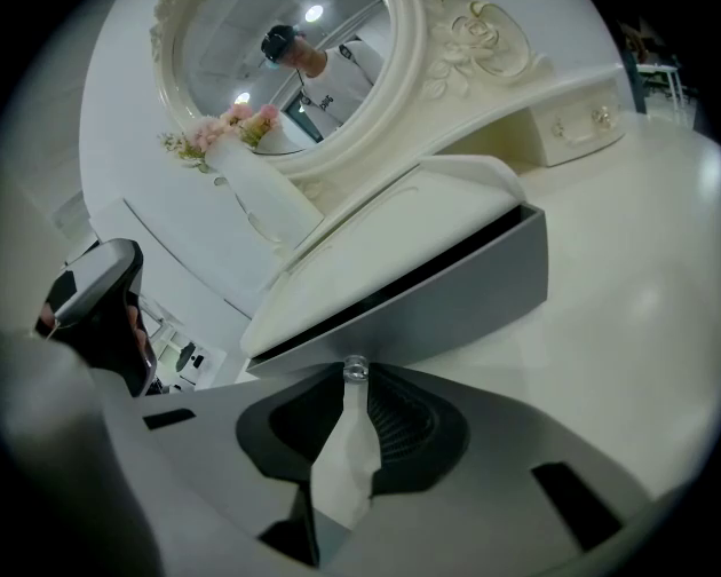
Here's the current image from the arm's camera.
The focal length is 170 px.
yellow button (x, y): no yellow button visible
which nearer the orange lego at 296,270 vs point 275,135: orange lego not visible
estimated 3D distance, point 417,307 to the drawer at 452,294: 2.1 cm
